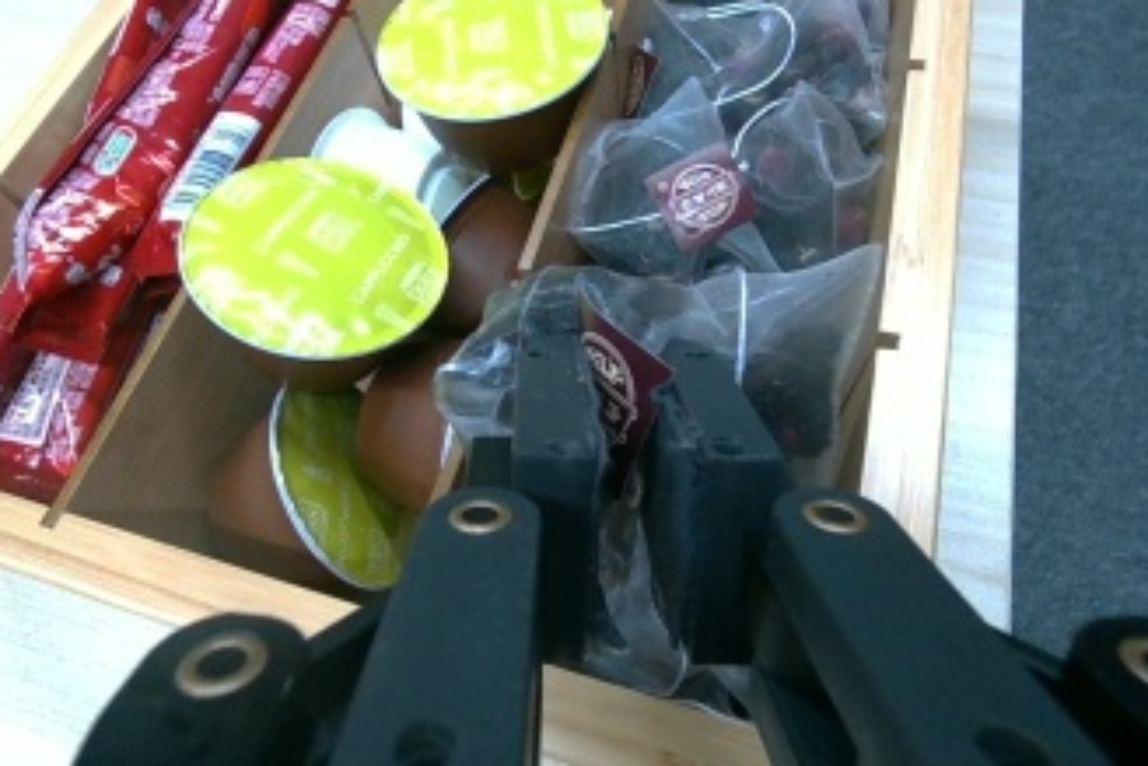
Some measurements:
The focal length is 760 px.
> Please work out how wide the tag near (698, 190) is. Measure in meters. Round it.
~0.02 metres
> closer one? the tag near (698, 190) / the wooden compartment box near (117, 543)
the wooden compartment box
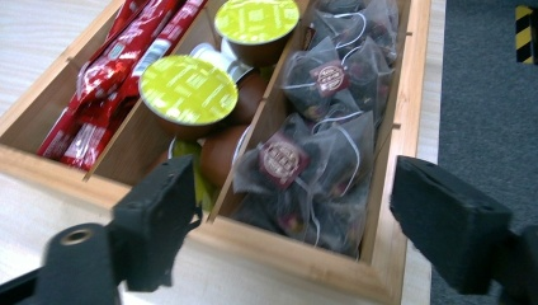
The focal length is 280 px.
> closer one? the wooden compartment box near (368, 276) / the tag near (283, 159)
the wooden compartment box
